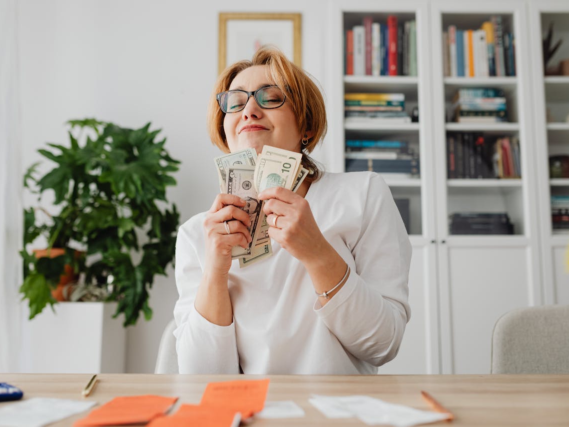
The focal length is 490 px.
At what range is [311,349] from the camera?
1.10 metres

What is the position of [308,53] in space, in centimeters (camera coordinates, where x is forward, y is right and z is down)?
(302, 15, -99)

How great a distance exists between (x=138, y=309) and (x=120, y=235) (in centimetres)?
38

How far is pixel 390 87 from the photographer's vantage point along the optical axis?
2.71 metres

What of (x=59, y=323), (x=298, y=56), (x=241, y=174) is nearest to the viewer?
(x=241, y=174)

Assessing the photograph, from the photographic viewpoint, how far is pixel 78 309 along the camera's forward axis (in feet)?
7.86

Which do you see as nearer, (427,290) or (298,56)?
(427,290)

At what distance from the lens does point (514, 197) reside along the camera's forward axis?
8.69 ft

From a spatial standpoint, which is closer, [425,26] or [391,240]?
[391,240]

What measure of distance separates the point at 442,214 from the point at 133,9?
2255mm

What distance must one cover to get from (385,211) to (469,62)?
1.87 m

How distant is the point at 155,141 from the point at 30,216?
33.2 inches

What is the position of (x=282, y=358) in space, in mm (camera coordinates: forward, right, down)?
(1097, -4, 325)

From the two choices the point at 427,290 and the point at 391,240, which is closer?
the point at 391,240

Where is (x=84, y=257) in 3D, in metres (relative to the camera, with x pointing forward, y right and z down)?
(2.50, -1.02, 0.22)

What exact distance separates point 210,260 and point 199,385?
340 mm

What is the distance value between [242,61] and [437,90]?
1.57 meters

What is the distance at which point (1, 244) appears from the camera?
2171mm

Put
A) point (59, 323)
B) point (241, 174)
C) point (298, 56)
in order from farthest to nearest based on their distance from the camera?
point (298, 56)
point (59, 323)
point (241, 174)

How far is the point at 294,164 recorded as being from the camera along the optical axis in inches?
41.2

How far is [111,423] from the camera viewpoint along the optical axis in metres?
0.59

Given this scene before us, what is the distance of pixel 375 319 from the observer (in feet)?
3.33

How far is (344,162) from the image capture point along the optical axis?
8.69 feet
